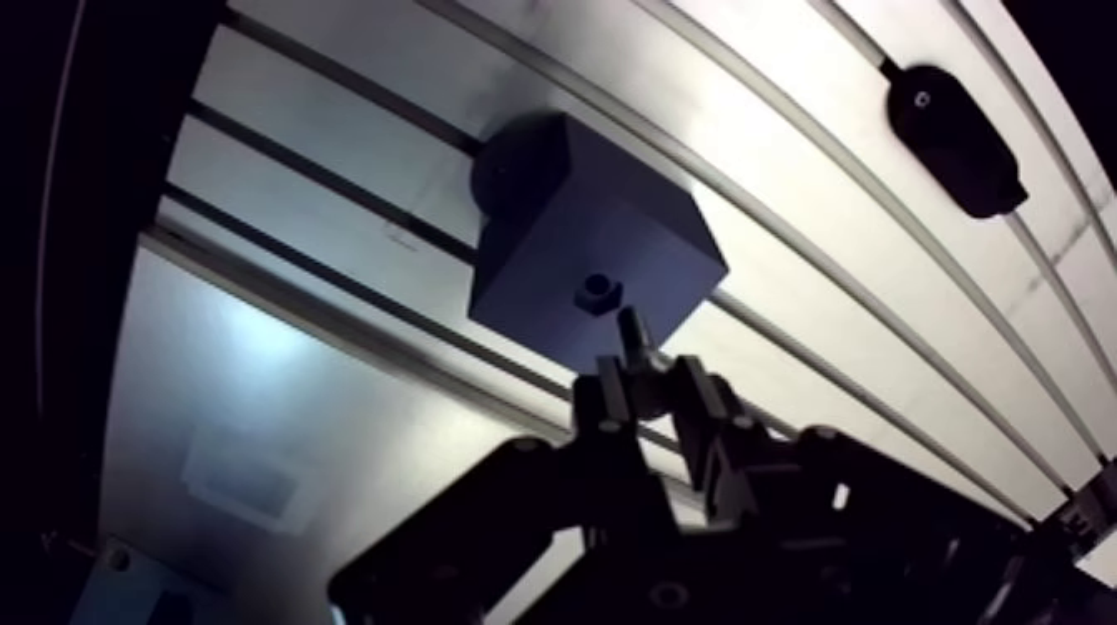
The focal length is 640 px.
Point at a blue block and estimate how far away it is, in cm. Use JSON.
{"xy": [595, 246], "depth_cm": 23.3}
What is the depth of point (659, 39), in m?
0.253
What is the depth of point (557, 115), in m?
0.274
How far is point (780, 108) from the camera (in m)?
0.276
